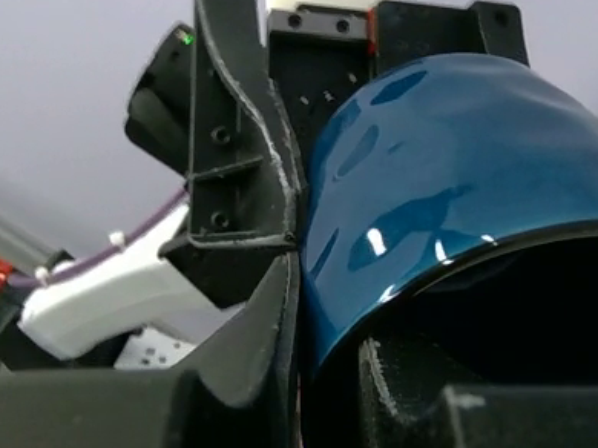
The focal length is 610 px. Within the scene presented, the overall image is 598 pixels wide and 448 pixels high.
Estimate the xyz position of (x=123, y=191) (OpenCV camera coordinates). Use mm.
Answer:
(-212, -41, 743)

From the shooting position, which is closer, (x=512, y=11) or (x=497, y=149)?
(x=497, y=149)

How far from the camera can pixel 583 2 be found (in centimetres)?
61.8

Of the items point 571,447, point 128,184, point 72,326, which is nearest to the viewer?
point 571,447

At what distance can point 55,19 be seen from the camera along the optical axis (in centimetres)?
65.2

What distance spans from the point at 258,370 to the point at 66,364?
0.459m

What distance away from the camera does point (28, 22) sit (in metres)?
0.655

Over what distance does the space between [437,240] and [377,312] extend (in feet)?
0.053

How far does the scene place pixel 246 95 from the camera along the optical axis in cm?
18.3

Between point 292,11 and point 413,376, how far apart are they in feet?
0.609

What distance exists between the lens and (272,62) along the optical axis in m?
0.234

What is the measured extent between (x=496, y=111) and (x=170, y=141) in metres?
0.210

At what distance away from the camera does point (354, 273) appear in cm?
11.0

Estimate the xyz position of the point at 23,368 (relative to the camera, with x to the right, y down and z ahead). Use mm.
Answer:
(-215, 113, 488)

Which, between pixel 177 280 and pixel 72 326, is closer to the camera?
pixel 177 280

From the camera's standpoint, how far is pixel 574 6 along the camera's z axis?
24.44 inches

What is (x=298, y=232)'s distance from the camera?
154 mm

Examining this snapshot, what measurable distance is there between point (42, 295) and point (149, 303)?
104 millimetres

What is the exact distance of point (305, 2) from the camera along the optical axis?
24.2 cm

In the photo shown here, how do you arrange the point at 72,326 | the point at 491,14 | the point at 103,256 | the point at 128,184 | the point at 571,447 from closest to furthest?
the point at 571,447
the point at 491,14
the point at 103,256
the point at 72,326
the point at 128,184

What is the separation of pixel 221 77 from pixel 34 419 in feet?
0.549

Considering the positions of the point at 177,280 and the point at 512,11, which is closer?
the point at 512,11

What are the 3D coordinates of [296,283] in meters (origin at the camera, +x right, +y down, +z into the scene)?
(0.000, 0.012, 0.131)
